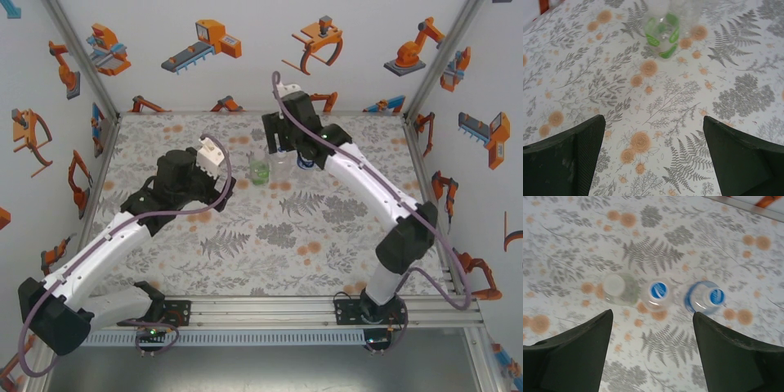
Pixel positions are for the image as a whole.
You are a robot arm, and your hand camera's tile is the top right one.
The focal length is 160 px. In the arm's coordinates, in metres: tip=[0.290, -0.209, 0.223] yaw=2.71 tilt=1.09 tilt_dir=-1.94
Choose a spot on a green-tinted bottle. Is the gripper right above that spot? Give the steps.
Green-tinted bottle: at (661, 32)
Going straight down, the gripper lands at: (666, 127)
Error right in the image ~ 0.001 m
Error up in the image ~ 0.161 m
Image right, in the arm's axes = (cos(yaw), sin(yaw)) = (cos(2.71), sin(2.71)) = (-0.908, 0.418)
Image up, in the arm's axes = (-sin(yaw), cos(yaw)) = (-0.418, -0.908)
Move = error right * image right + error up * image up = 0.001 * (-0.908, 0.418) + 0.161 * (-0.418, -0.908) = (-0.068, -0.146) m
New position = tip + move = (0.290, -0.209) + (-0.068, -0.146) = (0.222, -0.355) m
Distance to move = sqrt((-0.068)**2 + (-0.146)**2) = 0.161 m
Lined up (within 0.02 m)? 0.161 >= 0.02, so no
